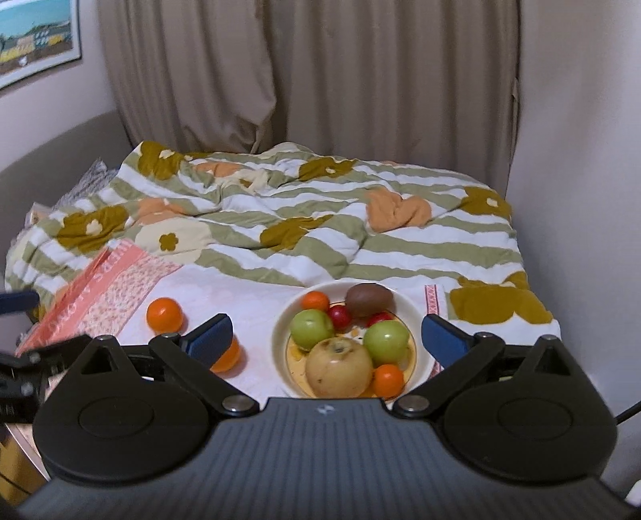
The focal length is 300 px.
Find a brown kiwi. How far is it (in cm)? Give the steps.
Pixel: (369, 299)
Edges: (346, 306), (392, 291)
Apparent size = sqrt((392 - 346)^2 + (306 - 291)^2) = 48 px
True size ≈ 6.2 cm
Depth = focal length * true size / apparent size = 300 * 6.2 / 48 = 38.8 cm
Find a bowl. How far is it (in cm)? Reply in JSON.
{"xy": [281, 320], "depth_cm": 36.9}
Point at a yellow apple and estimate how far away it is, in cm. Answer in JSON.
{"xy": [339, 366], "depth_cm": 27.9}
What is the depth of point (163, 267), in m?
0.531
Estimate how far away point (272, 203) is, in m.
1.028
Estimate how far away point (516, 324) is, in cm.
45.8
